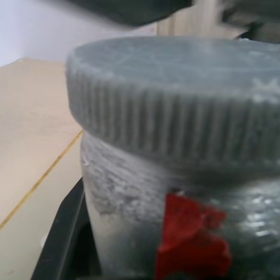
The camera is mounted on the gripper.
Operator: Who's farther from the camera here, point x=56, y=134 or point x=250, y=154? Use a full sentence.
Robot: Of the two, point x=56, y=134 and point x=250, y=154, the farther is point x=56, y=134.
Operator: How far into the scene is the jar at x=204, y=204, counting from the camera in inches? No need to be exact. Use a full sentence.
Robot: From where the picture was taken, the jar at x=204, y=204 is about 2 in away.
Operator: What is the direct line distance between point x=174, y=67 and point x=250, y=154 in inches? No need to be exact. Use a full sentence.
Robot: Between point x=174, y=67 and point x=250, y=154, the distance is 1 in.
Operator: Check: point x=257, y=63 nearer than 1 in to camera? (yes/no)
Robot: no
